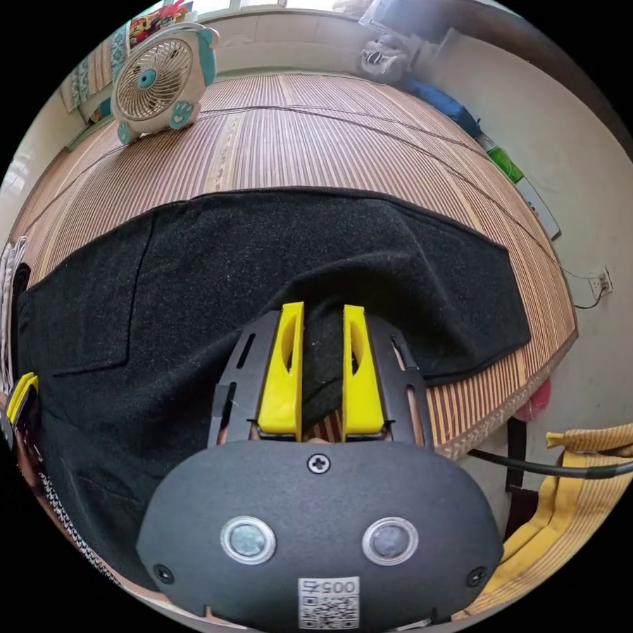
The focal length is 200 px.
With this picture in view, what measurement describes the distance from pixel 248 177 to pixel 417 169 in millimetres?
303

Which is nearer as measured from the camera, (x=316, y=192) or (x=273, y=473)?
(x=273, y=473)

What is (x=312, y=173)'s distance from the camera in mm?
235

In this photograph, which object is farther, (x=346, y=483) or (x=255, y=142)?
(x=255, y=142)

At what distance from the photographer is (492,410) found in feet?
0.571

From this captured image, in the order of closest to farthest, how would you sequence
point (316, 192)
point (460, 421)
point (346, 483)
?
point (346, 483), point (460, 421), point (316, 192)

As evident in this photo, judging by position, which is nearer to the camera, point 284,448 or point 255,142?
point 284,448

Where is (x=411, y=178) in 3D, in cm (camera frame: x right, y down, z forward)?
(16.0, -23.7, 26.6)

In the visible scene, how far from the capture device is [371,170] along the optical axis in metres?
0.255

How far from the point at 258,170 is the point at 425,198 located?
26.1 cm

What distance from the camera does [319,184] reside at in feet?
0.740

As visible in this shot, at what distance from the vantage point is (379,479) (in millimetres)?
47

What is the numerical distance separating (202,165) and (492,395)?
0.530 metres

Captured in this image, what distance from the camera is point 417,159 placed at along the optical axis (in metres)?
0.295

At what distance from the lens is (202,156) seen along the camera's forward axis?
9.13 inches

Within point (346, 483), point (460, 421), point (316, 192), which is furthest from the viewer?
point (316, 192)

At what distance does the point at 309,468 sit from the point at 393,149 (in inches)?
18.70

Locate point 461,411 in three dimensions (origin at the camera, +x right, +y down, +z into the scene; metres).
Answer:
(0.161, 0.107, 0.169)

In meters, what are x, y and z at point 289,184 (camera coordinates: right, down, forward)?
(-0.037, -0.170, 0.223)

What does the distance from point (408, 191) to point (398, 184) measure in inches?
0.79

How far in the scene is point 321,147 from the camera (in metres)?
0.259

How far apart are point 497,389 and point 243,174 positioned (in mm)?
452

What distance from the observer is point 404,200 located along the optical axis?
0.257 m
